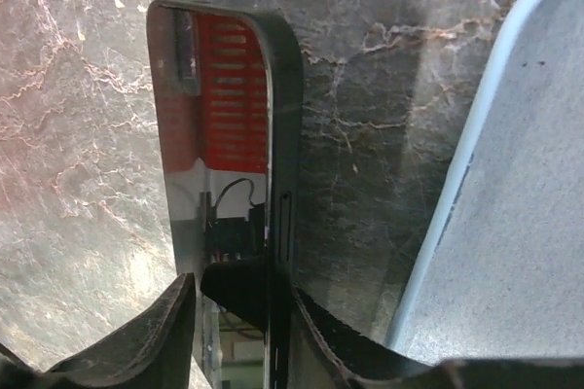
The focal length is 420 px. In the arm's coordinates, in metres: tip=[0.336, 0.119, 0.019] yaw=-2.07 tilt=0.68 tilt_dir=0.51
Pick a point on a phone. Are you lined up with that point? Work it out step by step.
Phone: at (225, 55)
Spot straight below the gripper: (236, 283)
Error right in the image ≈ 0.002 m
Error up in the image ≈ 0.076 m
Image right, in the arm's axes = (cos(yaw), sin(yaw)) = (cos(-2.07), sin(-2.07)) = (-0.479, -0.878)
Image up, in the arm's axes = (-sin(yaw), cos(yaw)) = (0.878, -0.479)
Move = error right × image right + error up × image up = 0.002 × (-0.479, -0.878) + 0.076 × (0.878, -0.479) = (0.066, -0.038) m
New position = tip + move = (0.336, 0.119) + (0.066, -0.038) = (0.402, 0.081) m
Length of the move = √(0.066² + (-0.038)²) = 0.076 m
Lined up (within 0.02 m)? 0.076 ≥ 0.02, so no
